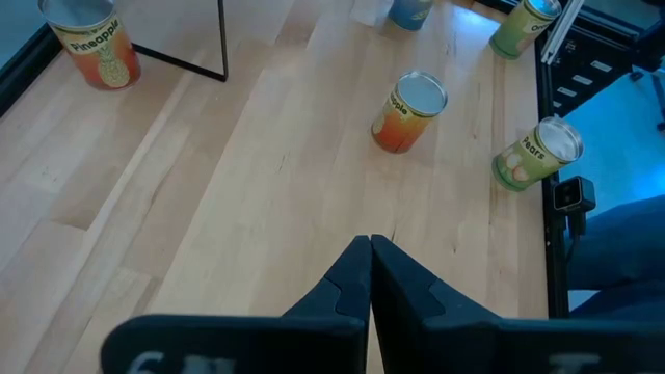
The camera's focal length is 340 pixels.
**Question:** Does reaching the green-labelled can near (x=551, y=147) mean moving the hand left or right?
**Answer:** Right.

**Question:** how far left right up down to get on the orange can near (x=417, y=102)
Write numbers in words.
**Answer:** Eighty-eight millimetres right, sixteen millimetres up.

**Question:** Along the gripper's pointing direction, how far is the fingertip plane from the green-labelled can near (x=551, y=147)? Write numbers in words.
**Answer:** Three hundred twenty-nine millimetres.

